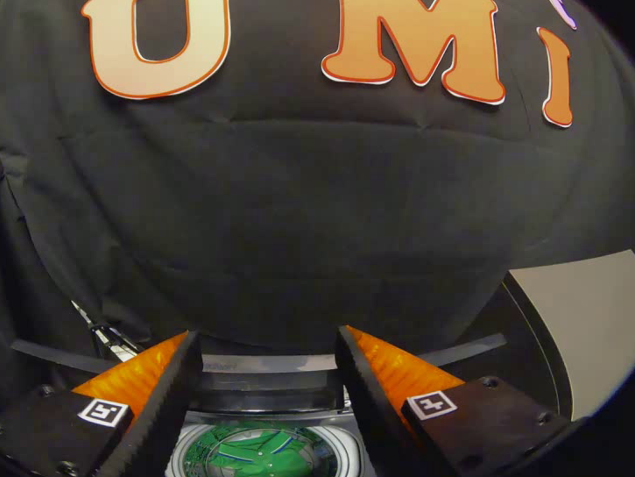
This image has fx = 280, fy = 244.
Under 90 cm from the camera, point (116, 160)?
yes
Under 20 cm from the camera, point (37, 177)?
no
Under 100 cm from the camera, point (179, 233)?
yes
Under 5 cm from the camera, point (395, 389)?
no
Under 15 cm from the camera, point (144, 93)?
no
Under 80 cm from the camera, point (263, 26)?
yes
